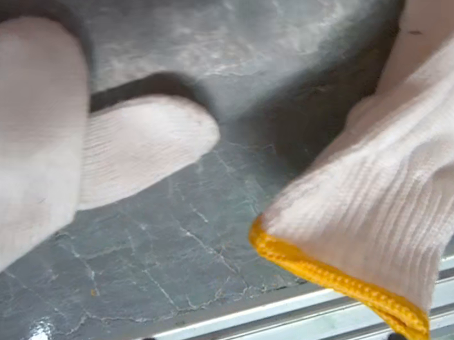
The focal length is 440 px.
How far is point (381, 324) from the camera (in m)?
0.245
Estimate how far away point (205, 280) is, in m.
0.197
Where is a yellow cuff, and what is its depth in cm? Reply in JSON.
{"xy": [341, 278], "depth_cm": 14.6}
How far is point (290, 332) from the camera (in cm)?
22.8
